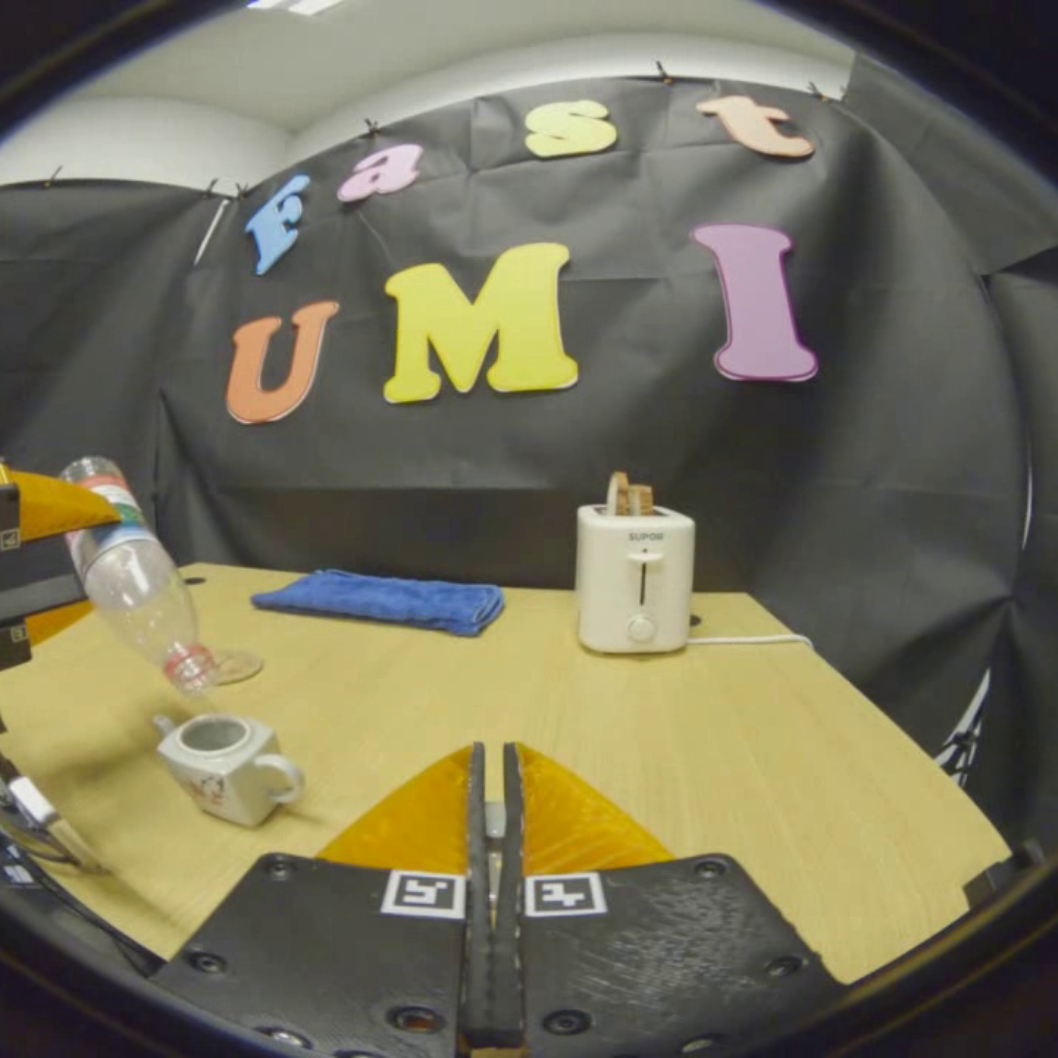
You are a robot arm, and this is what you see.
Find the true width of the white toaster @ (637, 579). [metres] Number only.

0.120

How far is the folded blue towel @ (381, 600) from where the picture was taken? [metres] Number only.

0.610

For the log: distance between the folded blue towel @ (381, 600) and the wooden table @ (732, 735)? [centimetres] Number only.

46.8

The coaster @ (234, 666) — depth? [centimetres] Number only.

41.3

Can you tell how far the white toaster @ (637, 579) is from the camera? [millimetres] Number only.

452

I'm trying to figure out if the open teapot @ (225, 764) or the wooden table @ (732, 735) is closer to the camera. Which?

open teapot

